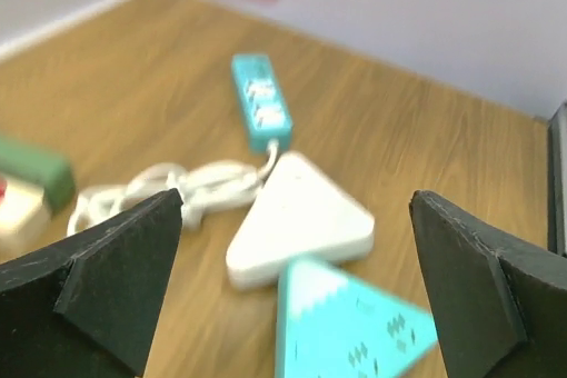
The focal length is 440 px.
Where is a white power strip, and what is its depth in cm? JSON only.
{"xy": [301, 214], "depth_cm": 40.6}
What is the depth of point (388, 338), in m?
0.338
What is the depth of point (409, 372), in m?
0.353
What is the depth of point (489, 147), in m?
0.595
